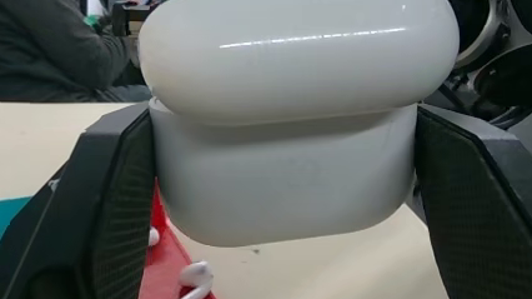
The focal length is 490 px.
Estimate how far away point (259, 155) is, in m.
0.09
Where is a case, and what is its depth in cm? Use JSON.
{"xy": [286, 110], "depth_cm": 8.1}
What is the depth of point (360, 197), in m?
0.09
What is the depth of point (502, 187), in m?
0.07
